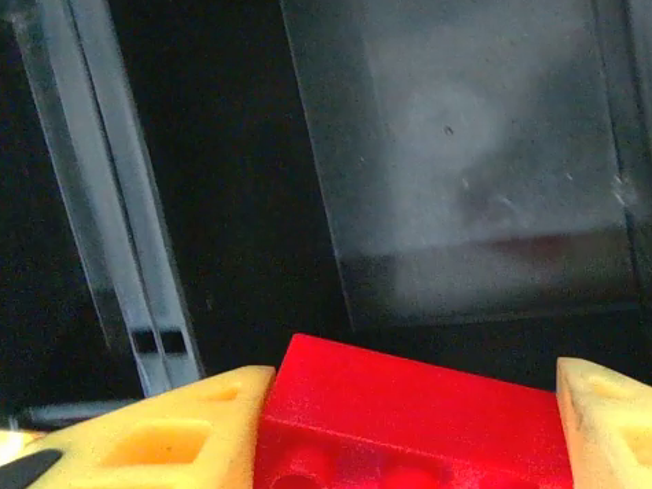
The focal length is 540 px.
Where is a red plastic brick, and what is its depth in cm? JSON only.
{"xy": [378, 441], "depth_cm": 7.5}
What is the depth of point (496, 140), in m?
0.169
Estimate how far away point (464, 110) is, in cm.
17.0
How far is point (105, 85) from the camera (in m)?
0.118
